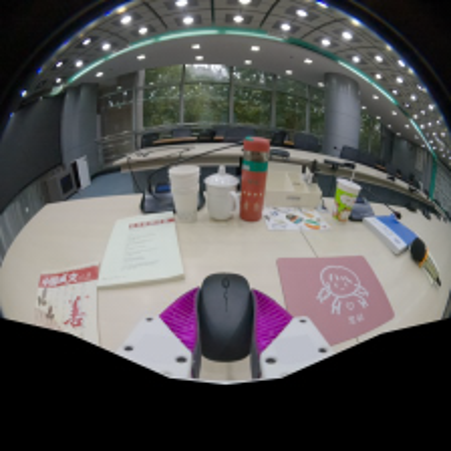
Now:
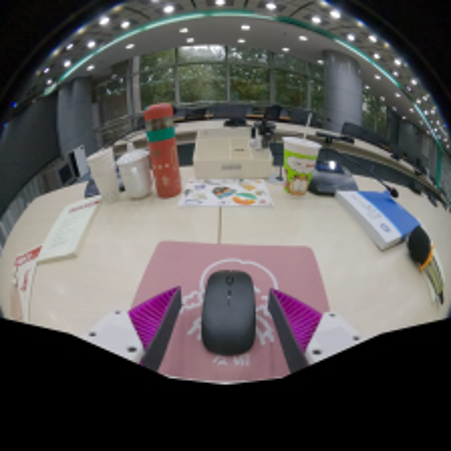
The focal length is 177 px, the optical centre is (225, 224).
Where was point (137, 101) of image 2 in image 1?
[140, 117]
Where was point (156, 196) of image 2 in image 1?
[239, 219]
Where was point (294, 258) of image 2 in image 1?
[359, 262]
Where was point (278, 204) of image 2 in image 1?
[334, 228]
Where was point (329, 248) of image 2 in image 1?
[371, 256]
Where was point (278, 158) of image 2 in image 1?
hidden
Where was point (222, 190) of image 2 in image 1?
[293, 217]
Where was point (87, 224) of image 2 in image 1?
[177, 243]
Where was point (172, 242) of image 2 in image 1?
[286, 258]
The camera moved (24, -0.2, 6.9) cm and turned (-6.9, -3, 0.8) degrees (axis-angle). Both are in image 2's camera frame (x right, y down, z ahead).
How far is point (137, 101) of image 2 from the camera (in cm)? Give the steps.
Match in image 1: (140, 117)
Lens distortion: too large to triangulate
Depth by eye ≈ 354.8 cm
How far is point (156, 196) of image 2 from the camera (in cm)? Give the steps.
Match in image 1: (239, 219)
Lens distortion: too large to triangulate
Depth by eye ≈ 41.9 cm
